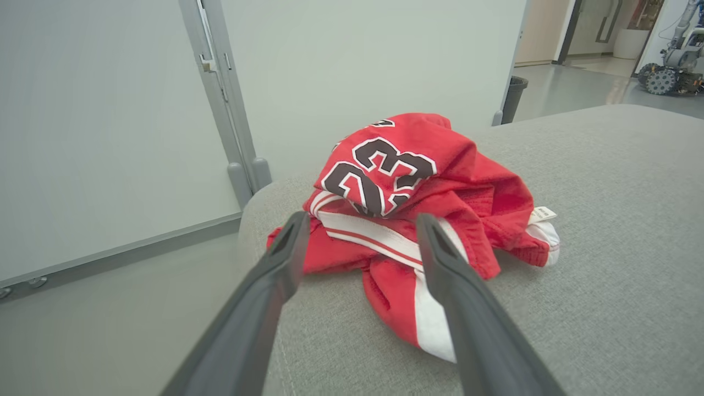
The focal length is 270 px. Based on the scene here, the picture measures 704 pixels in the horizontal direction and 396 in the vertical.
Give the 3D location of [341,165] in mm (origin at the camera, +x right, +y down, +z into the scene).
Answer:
(-8, -26, 227)

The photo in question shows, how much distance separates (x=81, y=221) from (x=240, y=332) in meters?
0.853

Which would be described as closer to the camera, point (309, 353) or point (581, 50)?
point (309, 353)

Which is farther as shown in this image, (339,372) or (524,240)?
(524,240)

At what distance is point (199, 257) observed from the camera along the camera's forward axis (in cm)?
76.5

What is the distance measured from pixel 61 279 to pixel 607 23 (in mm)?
5653

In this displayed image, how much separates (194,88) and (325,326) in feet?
2.077

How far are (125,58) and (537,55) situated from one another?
4.165m

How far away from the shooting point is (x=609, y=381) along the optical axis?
16.7 centimetres

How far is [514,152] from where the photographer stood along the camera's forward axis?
43.8 centimetres

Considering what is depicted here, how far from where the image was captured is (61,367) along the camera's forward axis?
51.4cm

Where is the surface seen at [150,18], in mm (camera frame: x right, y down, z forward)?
(-404, -360, 523)

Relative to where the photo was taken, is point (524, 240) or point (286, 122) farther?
point (286, 122)

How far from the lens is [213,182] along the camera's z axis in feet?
2.417

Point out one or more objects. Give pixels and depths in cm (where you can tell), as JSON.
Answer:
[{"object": "jersey", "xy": [384, 176], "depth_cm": 22.2}, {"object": "small white tag", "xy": [543, 213]}]

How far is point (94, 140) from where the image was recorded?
57.4 centimetres

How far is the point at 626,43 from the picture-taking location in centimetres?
339.9

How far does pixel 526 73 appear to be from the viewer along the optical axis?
308.5 centimetres
